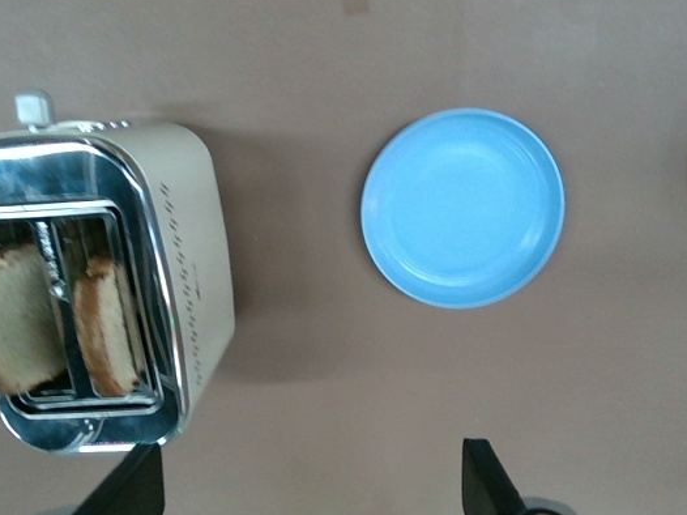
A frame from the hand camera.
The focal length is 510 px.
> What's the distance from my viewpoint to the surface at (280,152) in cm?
about 50.7 centimeters
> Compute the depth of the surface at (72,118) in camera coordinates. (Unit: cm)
about 50.2 centimeters
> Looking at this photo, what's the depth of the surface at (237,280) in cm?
about 54.8 centimeters
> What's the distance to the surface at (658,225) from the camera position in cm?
about 52.1 centimeters
